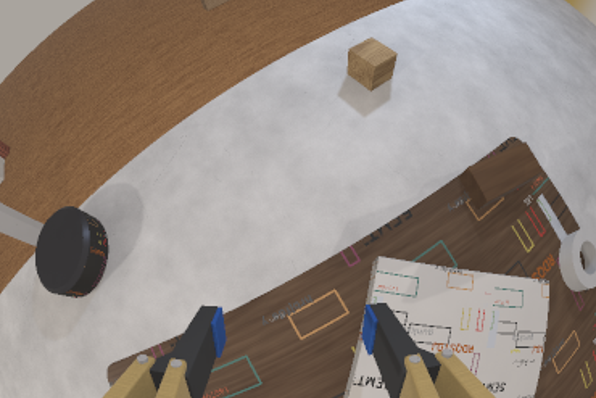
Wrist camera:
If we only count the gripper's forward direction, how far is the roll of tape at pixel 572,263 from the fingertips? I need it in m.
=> 0.013 m
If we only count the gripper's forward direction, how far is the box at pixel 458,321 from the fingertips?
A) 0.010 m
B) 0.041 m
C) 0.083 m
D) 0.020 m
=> A
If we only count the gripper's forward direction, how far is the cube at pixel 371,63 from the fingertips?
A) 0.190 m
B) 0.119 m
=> B
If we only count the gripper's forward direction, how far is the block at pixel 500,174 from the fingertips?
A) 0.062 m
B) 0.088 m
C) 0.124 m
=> A
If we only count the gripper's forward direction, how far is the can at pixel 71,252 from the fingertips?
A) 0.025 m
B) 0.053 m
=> B
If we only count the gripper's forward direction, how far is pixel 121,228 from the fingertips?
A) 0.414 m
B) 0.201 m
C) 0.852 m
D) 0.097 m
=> D
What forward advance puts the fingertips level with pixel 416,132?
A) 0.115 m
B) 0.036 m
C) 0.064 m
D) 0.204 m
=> A
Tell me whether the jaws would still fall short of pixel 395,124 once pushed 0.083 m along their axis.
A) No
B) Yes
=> B
